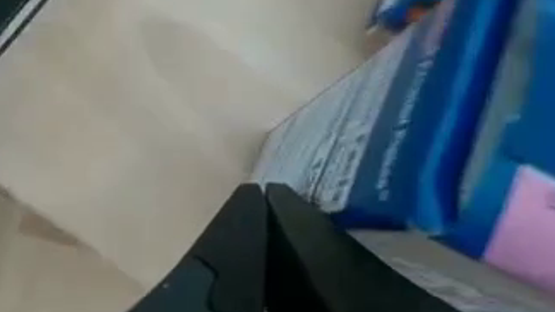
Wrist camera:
Q: Is the spot at pixel 550,194 nearer to the camera than the spot at pixel 185,57, or the other way round? Tell me briefly.
A: The spot at pixel 550,194.
Q: I need the actual distance from the spot at pixel 369,47 to the spot at pixel 185,57, not the on-screen one. Tell me briefly.
A: Approximately 6.9 cm.
Q: Tell me how far into the scene the spot at pixel 117,232 sits, measured from the camera. Tell me briefly.
A: 17.3 cm.
